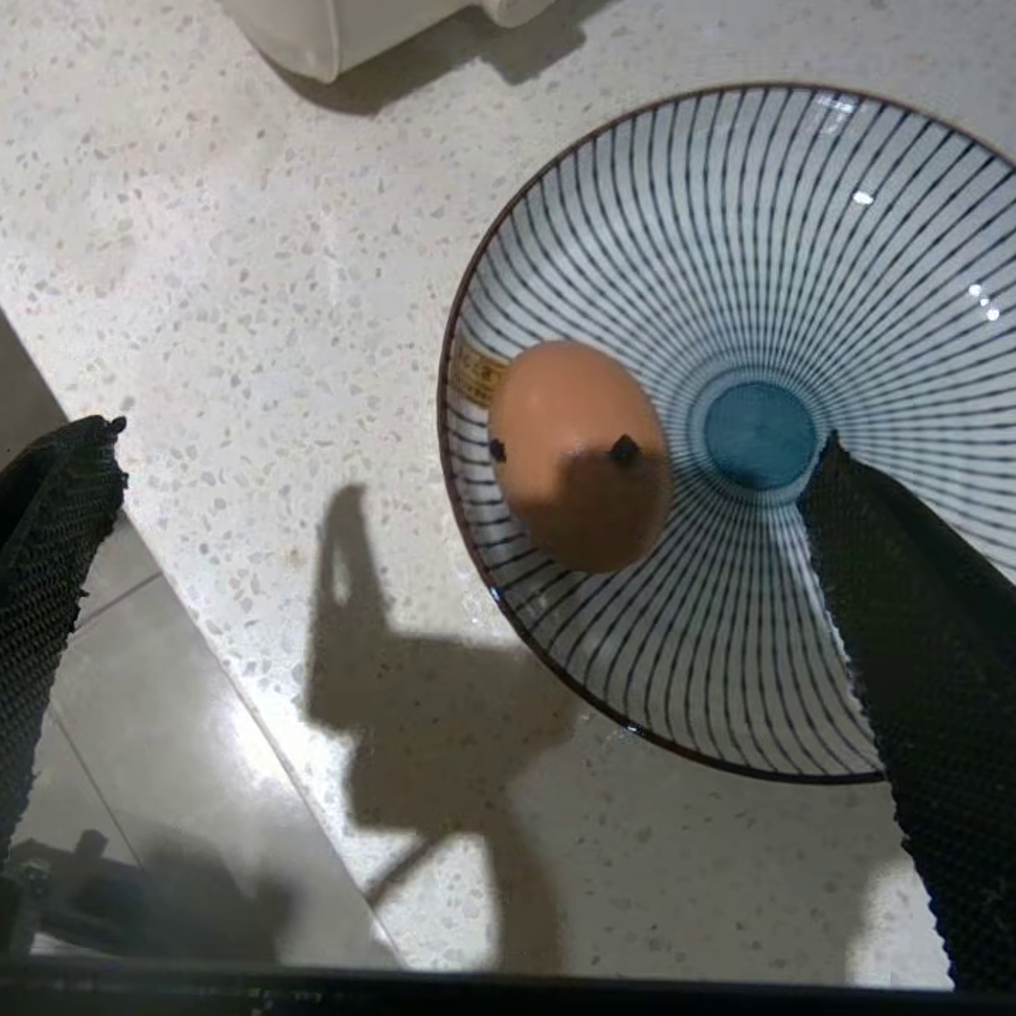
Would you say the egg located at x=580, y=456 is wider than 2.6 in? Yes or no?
no

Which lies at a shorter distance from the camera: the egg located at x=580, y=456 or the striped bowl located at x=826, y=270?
egg

